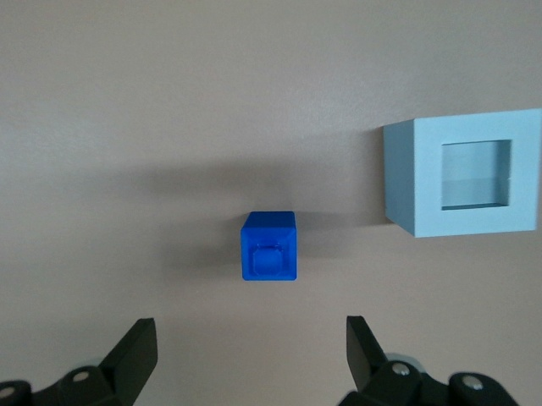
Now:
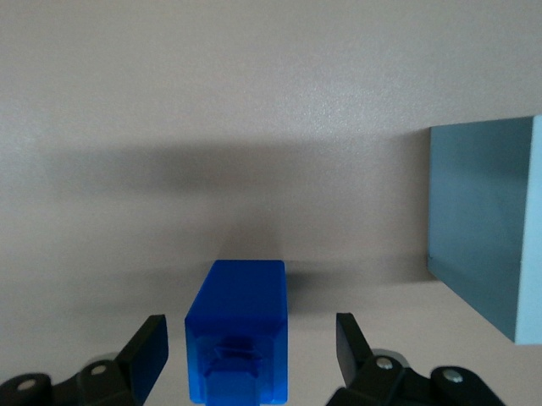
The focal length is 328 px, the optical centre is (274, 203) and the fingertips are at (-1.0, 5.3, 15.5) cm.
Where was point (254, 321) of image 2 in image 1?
[278, 230]
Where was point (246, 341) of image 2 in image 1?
[275, 240]
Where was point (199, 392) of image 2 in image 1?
[248, 266]
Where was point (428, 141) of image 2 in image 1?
[382, 135]
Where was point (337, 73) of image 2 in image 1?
[324, 94]
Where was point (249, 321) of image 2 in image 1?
[276, 230]
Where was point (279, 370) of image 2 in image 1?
[292, 258]
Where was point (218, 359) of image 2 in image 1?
[260, 249]
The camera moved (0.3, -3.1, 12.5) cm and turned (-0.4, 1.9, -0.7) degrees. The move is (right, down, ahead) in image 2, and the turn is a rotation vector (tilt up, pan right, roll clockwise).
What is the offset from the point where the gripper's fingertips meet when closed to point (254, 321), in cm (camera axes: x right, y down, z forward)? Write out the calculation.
In image 1: (278, 230)
Lens distortion: small
With the camera's turn undone = (278, 230) rotated by (0.4, -1.9, 0.7) degrees = (267, 228)
Disparity in y = 228 - 321 = -93 px
Pixels from centre = 228 - 203 = 25 px
Depth = (focal length * move down - pixels from centre * move ahead) / disparity = (328 * (-3.1) - 25 * 12.5) / (-93) = (-1016.8 - 312.5) / (-93) = -1329.3 / (-93) = 14.3 cm
Right of the camera = (x - centre x) * depth / focal length = (254 - 274) * 14.3 / 328 = -0.9 cm
Down from the camera = (y - centre y) * depth / focal length = (321 - 203) * 14.3 / 328 = 5.1 cm
From the fingertips = (right, down, depth) - fingertips = (-0.9, 5.1, 14.3) - (-1.0, 5.3, 15.5) = (0.1, -0.2, -1.2) cm
Between the fingers? yes
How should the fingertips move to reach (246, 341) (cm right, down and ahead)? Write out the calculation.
In image 1: (275, 240)
Lens distortion: small
With the camera's turn undone = (275, 240) rotated by (0.4, -1.9, 0.7) degrees = (264, 238)
Disparity in y = 238 - 341 = -103 px
Pixels from centre = 238 - 203 = 35 px
Depth = (focal length * move down - pixels from centre * move ahead) / disparity = (328 * (-3.1) - 35 * 12.5) / (-103) = (-1016.8 - 437.5) / (-103) = -1454.3 / (-103) = 14.1 cm
Right of the camera = (x - centre x) * depth / focal length = (246 - 274) * 14.1 / 328 = -1.2 cm
Down from the camera = (y - centre y) * depth / focal length = (341 - 203) * 14.1 / 328 = 5.9 cm
From the fingertips = (right, down, depth) - fingertips = (-1.2, 5.9, 14.1) - (-1.0, 5.3, 15.5) = (-0.2, 0.6, -1.4) cm
Between the fingers? yes
